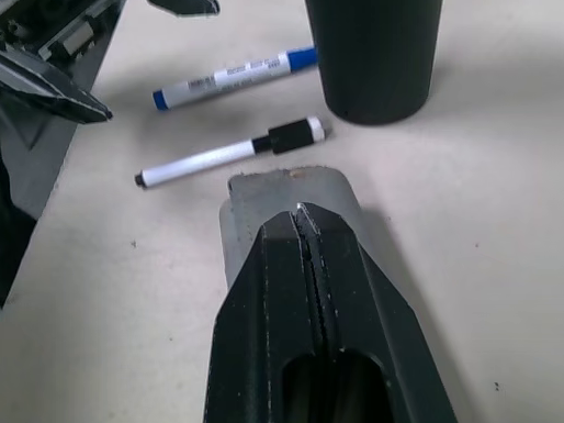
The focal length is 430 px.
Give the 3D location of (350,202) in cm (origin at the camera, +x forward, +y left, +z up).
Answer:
(17.6, -2.7, 0.4)

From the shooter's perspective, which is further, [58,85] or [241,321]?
[58,85]

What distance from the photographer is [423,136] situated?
0.771 ft

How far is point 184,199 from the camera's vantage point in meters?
0.24

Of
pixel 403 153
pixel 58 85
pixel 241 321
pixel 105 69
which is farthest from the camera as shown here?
pixel 105 69

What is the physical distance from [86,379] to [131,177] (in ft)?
0.41

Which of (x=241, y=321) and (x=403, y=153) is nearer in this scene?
(x=241, y=321)

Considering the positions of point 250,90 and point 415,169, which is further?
point 250,90

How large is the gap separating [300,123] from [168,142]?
0.298ft

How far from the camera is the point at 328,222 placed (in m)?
0.08

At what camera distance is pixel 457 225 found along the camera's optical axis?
0.19 m

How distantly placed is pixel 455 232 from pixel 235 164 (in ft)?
0.40

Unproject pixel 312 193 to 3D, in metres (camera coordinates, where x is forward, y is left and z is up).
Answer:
(0.174, -0.011, 0.007)

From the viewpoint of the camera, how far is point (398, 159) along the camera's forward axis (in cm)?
22.6

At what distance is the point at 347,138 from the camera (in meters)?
0.24

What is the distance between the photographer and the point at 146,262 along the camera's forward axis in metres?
0.21

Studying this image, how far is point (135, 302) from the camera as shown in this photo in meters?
0.20

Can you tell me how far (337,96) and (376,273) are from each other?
179 millimetres

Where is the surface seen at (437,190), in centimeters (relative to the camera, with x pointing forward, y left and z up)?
(20.9, -7.3, 1.0)

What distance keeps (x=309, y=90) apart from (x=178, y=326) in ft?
0.56

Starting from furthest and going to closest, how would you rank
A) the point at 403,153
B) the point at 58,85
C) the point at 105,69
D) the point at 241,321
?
the point at 105,69, the point at 403,153, the point at 58,85, the point at 241,321

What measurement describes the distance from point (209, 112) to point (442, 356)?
206 mm

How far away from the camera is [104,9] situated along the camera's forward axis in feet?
0.75
